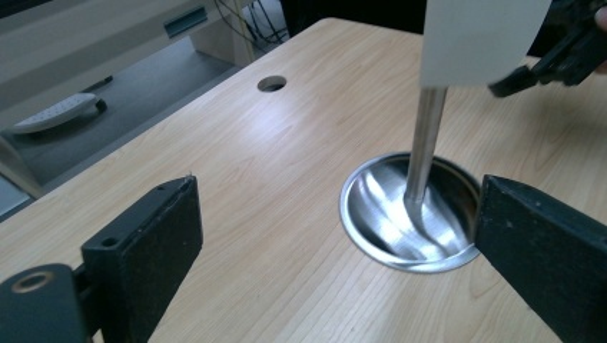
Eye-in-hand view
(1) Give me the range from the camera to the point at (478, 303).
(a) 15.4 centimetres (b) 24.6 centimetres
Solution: b
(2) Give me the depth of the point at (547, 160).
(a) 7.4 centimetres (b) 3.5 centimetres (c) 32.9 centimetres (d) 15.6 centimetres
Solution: c
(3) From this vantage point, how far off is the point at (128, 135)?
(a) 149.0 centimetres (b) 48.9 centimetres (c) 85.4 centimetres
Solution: a
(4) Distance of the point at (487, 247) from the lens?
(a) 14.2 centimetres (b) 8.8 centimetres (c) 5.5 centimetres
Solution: b
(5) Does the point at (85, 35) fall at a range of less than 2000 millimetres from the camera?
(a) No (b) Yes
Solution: b
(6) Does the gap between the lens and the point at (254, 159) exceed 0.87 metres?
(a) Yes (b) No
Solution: b
